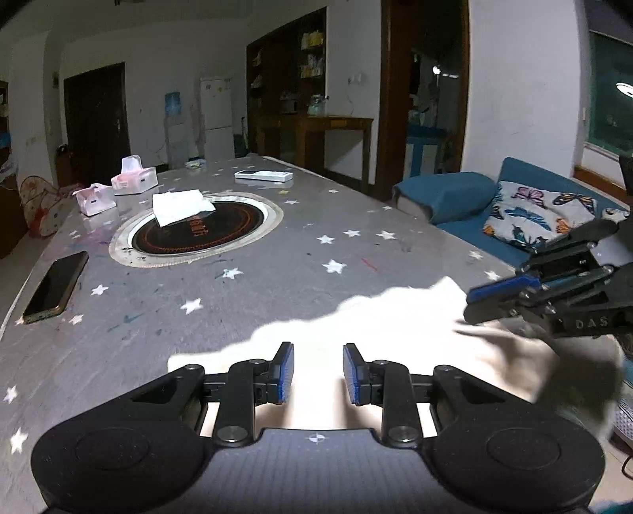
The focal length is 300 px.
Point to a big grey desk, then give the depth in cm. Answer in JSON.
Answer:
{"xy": [277, 269], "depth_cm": 34.3}

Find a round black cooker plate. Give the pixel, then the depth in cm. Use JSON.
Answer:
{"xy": [196, 231], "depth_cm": 44.9}

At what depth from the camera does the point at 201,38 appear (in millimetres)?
3226

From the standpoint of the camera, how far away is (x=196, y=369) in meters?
0.089

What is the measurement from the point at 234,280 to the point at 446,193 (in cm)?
116.0

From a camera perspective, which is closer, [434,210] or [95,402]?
[95,402]

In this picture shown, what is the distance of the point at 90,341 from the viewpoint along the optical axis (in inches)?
8.79

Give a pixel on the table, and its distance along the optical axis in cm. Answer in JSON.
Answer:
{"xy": [237, 284], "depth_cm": 31.4}

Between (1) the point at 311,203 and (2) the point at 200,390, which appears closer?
(2) the point at 200,390

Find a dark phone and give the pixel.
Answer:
(56, 287)

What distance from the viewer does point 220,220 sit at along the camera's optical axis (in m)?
0.487

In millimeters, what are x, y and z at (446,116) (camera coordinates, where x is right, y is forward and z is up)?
(1700, 3210, 2147)

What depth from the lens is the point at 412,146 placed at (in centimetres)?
279.6

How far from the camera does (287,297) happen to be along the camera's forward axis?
11.66 inches

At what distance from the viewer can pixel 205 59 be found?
3.467 meters

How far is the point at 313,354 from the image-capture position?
0.207 metres

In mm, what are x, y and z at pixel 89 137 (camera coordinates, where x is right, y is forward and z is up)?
(-3488, 3058, 2135)

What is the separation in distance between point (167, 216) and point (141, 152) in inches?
176.41

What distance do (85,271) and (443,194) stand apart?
1283 mm

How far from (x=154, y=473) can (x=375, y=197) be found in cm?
277.4

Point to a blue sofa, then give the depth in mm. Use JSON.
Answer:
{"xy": [446, 193], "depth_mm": 1193}

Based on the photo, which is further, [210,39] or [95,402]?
[210,39]

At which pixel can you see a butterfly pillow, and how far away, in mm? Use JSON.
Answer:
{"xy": [538, 213], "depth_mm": 1125}
